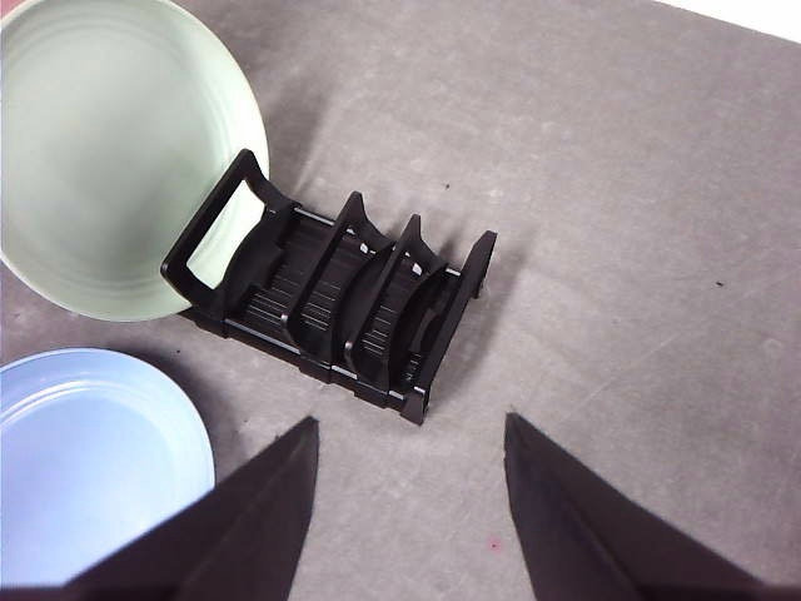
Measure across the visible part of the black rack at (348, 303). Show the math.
Real span: about 18.0 cm
Edge pixels: (195, 214), (454, 327)
Span in the image = sqrt((454 - 195)^2 + (327 - 214)^2) = 283 px
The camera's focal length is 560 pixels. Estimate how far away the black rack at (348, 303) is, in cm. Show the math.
Distance from the camera = focal length * real span / span in the image = 560 * 18.0 / 283 = 35.6 cm
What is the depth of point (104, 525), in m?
0.355
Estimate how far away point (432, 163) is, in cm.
47.3
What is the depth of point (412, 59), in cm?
52.1
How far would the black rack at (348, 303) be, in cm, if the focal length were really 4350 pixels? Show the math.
Distance from the camera = focal length * real span / span in the image = 4350 * 18.0 / 283 = 276.7 cm
